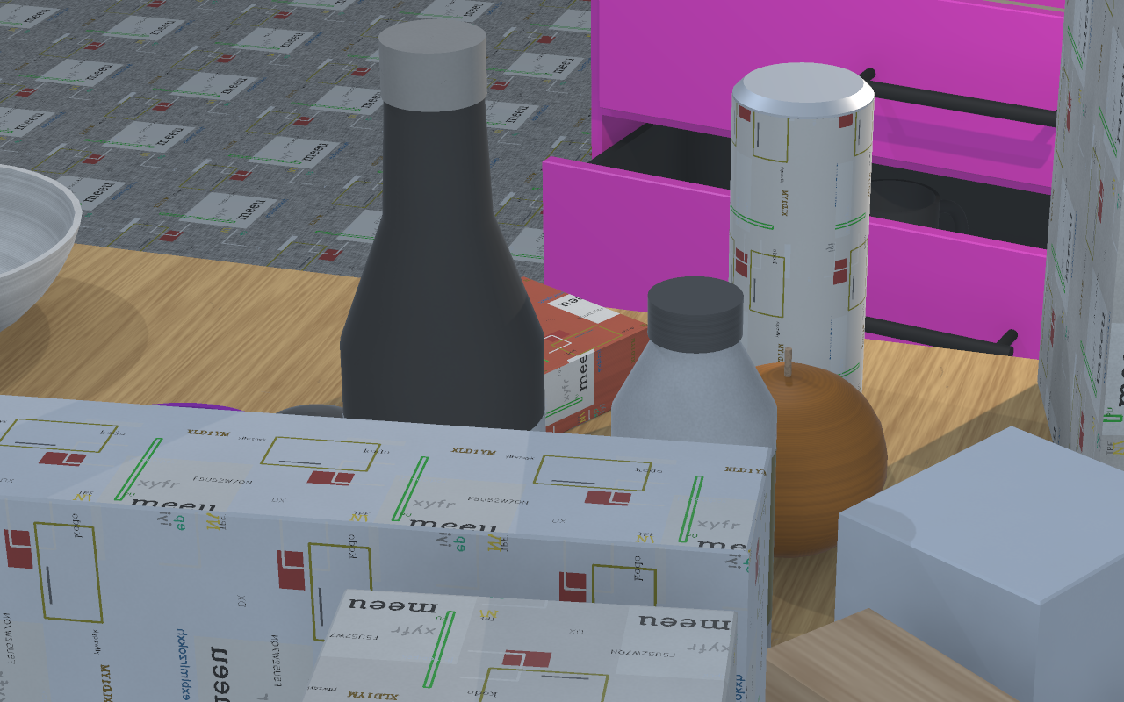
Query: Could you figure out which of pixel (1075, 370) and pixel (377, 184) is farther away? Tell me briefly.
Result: Of the pair pixel (1075, 370) and pixel (377, 184), the one farther out is pixel (377, 184).
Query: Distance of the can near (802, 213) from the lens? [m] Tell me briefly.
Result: Along the camera's viewing axis, the can near (802, 213) is 0.99m out.
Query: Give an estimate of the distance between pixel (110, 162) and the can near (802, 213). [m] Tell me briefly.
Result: Measured point to point, pixel (110, 162) and the can near (802, 213) are 2.53m apart.
